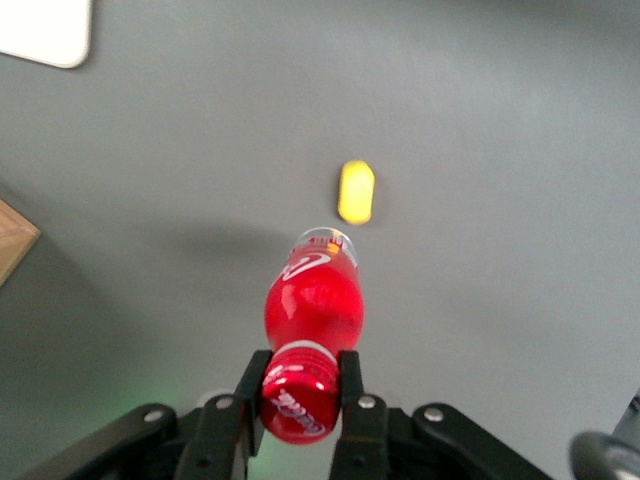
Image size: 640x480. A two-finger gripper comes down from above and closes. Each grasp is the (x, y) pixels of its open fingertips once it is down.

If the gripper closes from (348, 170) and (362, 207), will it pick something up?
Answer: No

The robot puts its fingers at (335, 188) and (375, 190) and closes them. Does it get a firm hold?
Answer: Yes

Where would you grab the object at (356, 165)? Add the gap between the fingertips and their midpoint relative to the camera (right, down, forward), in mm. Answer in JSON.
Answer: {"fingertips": [[332, 190], [378, 192]], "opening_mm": 64, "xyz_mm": [43, -69, 541]}

